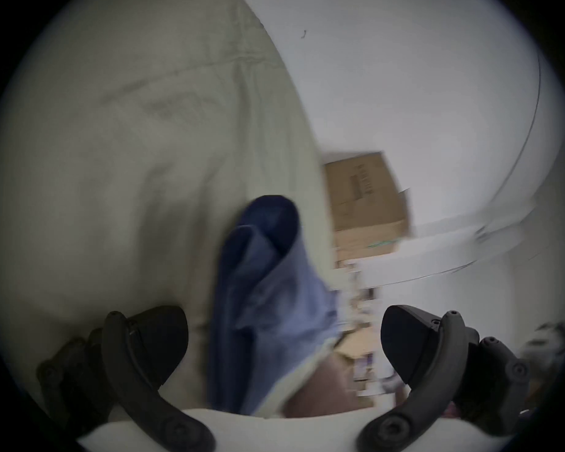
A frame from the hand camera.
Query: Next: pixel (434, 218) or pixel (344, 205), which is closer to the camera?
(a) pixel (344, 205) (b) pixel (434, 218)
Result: (a) pixel (344, 205)
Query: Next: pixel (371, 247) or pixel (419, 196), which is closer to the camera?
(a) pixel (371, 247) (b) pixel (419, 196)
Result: (a) pixel (371, 247)
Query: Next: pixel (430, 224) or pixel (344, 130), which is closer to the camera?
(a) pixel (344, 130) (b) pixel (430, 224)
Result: (a) pixel (344, 130)
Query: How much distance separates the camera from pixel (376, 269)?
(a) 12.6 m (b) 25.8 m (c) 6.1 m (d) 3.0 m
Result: (d) 3.0 m
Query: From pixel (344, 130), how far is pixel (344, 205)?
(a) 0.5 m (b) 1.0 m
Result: (a) 0.5 m
